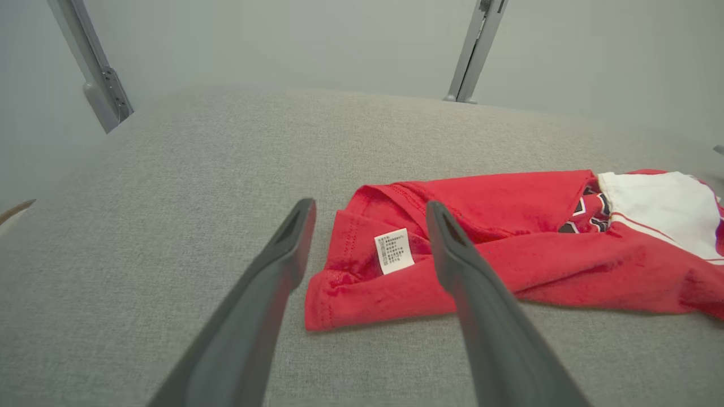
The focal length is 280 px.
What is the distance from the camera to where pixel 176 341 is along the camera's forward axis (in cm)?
17.5

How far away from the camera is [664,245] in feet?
0.75

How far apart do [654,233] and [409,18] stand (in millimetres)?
675

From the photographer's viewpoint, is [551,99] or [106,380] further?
[551,99]

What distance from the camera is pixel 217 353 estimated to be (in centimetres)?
5.5

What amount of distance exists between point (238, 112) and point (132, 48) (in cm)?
62.7

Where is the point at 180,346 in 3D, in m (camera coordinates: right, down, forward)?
(-0.116, 0.097, 0.173)

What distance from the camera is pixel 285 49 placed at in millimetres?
733

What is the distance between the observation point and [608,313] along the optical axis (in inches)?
8.50

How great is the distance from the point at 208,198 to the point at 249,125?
13.0 centimetres

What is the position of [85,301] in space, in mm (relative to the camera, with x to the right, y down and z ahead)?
(-191, 74, 182)

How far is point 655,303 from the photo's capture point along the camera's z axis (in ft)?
0.68

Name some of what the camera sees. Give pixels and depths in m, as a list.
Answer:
- garment (509, 249): 0.205 m

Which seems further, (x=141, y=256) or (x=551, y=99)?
(x=551, y=99)

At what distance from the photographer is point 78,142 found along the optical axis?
61.8cm

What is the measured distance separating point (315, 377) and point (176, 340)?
9.3 centimetres

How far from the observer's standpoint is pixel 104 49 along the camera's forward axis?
0.71 m

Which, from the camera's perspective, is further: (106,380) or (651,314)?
(651,314)
